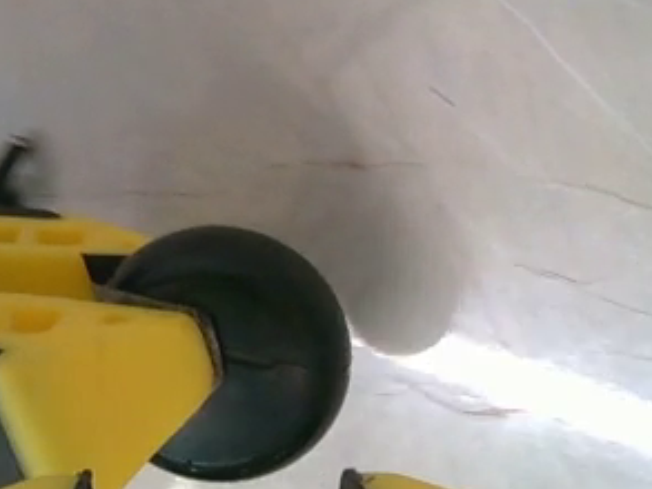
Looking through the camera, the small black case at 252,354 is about 15.3 cm away.
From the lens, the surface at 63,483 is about 8.4 cm away.
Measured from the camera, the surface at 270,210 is 18.9 cm away.
